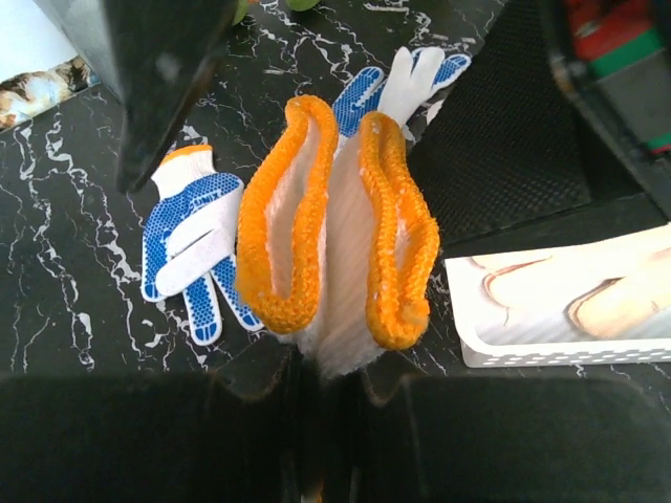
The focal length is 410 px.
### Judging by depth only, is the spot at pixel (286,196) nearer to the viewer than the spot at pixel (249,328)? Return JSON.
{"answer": true}

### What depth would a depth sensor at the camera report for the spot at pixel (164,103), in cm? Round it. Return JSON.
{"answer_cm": 7}

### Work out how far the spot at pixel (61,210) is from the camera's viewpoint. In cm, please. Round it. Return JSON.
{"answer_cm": 46}

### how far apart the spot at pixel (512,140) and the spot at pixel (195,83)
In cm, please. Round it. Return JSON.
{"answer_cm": 7}

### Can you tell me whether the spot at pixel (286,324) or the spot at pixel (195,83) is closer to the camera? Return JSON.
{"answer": "spot at pixel (195,83)"}

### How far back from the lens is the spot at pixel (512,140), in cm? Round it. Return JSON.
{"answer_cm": 10}

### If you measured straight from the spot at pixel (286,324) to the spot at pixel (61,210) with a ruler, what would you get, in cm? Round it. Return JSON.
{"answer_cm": 48}

